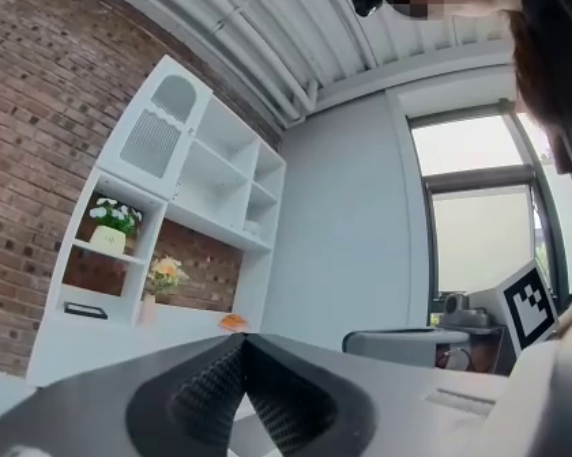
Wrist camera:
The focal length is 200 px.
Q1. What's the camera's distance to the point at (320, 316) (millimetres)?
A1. 1257 mm.

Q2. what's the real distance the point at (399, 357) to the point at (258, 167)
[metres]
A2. 1.48 m.

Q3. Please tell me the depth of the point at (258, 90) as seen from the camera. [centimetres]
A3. 156 cm.

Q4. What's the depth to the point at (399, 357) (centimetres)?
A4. 15 cm.

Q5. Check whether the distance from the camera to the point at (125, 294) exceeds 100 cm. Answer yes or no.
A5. No.

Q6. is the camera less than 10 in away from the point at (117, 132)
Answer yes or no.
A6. No.

